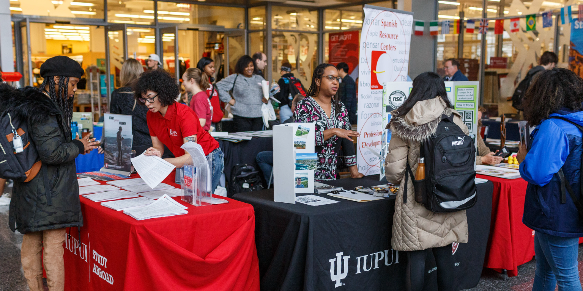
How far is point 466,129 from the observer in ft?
8.41

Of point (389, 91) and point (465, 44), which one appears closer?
point (389, 91)

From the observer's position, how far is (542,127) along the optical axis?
2.26 m

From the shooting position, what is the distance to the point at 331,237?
2.44 meters

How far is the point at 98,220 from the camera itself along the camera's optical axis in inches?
95.9

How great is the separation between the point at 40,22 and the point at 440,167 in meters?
8.91

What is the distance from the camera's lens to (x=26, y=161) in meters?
2.32

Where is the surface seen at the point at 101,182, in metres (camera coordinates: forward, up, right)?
(3.20, -0.26, -1.31)

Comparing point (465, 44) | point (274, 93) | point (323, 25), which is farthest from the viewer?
point (323, 25)

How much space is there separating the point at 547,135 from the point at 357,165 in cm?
163

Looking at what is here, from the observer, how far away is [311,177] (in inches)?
110

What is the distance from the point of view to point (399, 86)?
3.39 meters

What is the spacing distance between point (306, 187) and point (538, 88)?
1.37m

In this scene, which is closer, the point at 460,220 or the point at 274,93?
the point at 460,220

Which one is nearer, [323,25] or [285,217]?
[285,217]

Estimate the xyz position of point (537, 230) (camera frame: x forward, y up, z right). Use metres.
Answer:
(2.34, -0.43, 1.24)

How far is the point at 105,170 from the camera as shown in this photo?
3529 mm

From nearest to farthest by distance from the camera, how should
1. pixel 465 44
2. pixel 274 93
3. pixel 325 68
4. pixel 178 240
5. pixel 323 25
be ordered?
1. pixel 178 240
2. pixel 325 68
3. pixel 274 93
4. pixel 465 44
5. pixel 323 25

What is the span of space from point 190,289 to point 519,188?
246 cm

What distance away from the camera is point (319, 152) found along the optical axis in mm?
3193

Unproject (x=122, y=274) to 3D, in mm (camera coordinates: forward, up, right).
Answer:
(2227, -623, -813)

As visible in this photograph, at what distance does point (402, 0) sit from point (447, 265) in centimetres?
672

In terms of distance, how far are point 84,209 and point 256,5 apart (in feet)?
31.4
